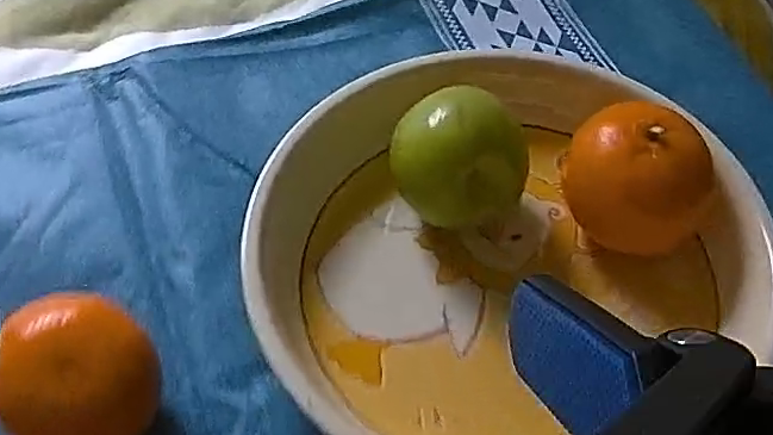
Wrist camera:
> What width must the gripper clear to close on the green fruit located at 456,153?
Best guess: 2 inches.
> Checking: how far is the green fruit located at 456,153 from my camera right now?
Roughly 12 inches from the viewpoint.
